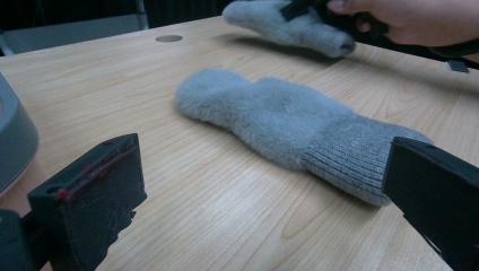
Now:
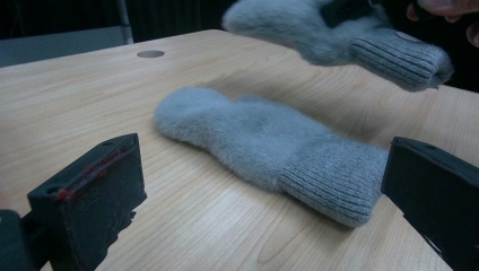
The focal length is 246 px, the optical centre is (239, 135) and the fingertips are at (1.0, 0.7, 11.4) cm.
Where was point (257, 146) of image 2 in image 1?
[280, 125]
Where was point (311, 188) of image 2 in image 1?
[336, 166]
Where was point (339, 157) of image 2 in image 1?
[365, 136]
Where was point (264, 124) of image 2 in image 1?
[287, 104]
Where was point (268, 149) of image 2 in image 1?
[291, 128]
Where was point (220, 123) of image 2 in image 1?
[243, 102]
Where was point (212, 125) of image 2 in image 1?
[235, 104]
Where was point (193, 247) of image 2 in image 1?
[218, 221]
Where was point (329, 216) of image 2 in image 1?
[354, 194]
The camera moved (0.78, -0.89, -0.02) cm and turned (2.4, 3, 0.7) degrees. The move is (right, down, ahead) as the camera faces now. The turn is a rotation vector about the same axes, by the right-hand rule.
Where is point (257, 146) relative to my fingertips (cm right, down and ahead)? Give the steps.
In image 1: (280, 125)
Lens distortion: small
Corrected for the turn = (280, 125) rotated by (-2.4, -3, -0.7) degrees = (267, 135)
Disparity in y = 135 - 146 = -11 px
Pixels from centre = 135 - 135 = 0 px
Depth = (focal length * move down - pixels from centre * move ahead) / disparity = (246 * (-0.89) - 0 * (-0.02)) / (-11) = (-218.94 - 0) / (-11) = -218.94 / (-11) = 19.9 cm
Right of the camera = (x - centre x) * depth / focal length = (257 - 239) * 19.9 / 246 = 1.5 cm
Down from the camera = (y - centre y) * depth / focal length = (146 - 135) * 19.9 / 246 = 0.9 cm
Offset = (right, down, depth) - fingertips = (1.5, 0.9, 19.9) - (1.0, 0.7, 11.4) = (0.5, 0.2, 8.5) cm
Between the fingers? no
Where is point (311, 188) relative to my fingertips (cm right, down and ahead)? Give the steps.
In image 1: (336, 166)
Lens distortion: small
Corrected for the turn = (336, 166) rotated by (-2.4, -3, -0.7) degrees = (322, 175)
Disparity in y = 175 - 188 = -13 px
Pixels from centre = 175 - 135 = 40 px
Depth = (focal length * move down - pixels from centre * move ahead) / disparity = (246 * (-0.89) - 40 * (-0.02)) / (-13) = (-218.94 - (-0.8)) / (-13) = -218.14 / (-13) = 16.8 cm
Right of the camera = (x - centre x) * depth / focal length = (311 - 239) * 16.8 / 246 = 4.9 cm
Down from the camera = (y - centre y) * depth / focal length = (188 - 135) * 16.8 / 246 = 3.6 cm
Offset = (right, down, depth) - fingertips = (4.9, 3.6, 16.8) - (1.0, 0.7, 11.4) = (3.9, 2.9, 5.4) cm
Between the fingers? no
